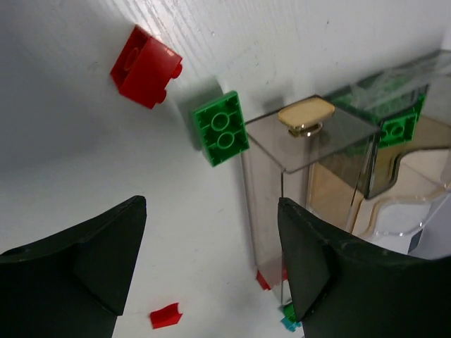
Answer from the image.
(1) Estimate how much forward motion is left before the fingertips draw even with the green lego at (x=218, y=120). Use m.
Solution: 0.063
